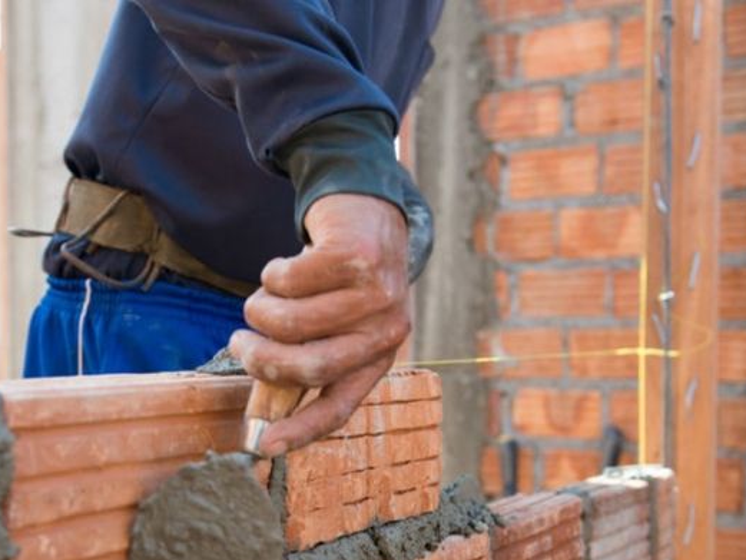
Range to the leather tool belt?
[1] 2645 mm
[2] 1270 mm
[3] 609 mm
2
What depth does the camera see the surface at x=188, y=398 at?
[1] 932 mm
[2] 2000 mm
1
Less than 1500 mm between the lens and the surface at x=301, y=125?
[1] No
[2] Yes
2
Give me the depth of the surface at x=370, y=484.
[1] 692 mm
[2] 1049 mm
2
